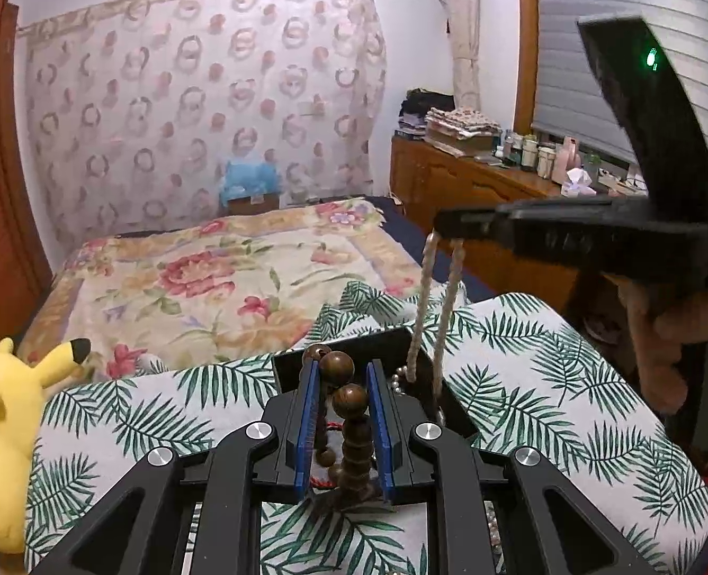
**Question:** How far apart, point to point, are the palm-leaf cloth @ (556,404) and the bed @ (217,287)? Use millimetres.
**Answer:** About 912mm

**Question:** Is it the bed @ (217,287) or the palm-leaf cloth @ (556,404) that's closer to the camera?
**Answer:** The palm-leaf cloth

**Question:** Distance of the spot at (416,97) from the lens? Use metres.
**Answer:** About 1.835m

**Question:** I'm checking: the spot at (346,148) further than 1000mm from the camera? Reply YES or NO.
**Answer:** YES

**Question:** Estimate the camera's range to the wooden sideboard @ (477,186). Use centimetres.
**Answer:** About 151.9cm

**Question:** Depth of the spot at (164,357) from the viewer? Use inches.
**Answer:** About 25.8in

